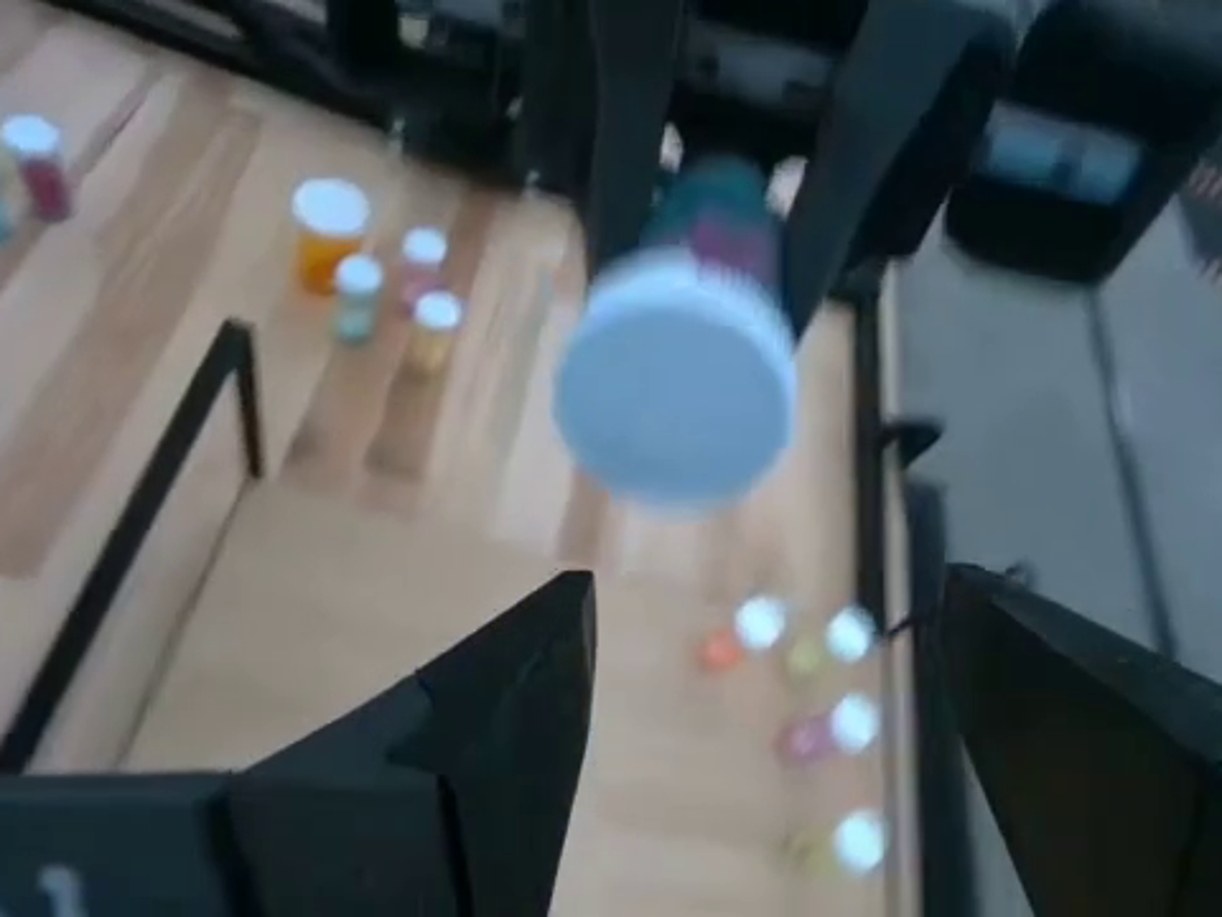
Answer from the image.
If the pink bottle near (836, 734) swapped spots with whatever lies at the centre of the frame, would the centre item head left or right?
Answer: right
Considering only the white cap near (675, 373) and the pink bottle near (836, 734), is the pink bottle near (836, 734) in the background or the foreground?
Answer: the background
